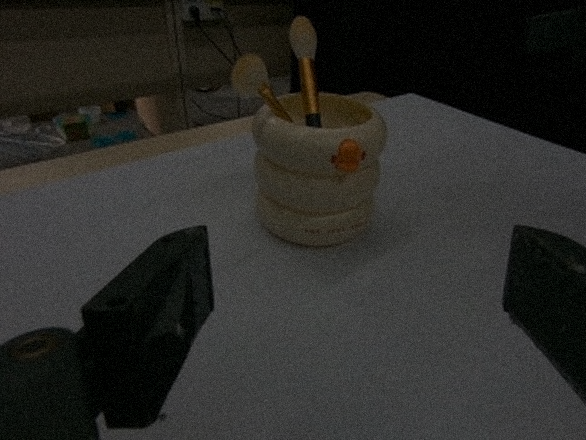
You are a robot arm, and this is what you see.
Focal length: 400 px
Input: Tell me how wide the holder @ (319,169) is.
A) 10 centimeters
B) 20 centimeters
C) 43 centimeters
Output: A)
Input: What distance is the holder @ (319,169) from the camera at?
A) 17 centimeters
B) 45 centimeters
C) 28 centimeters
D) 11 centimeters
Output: C)
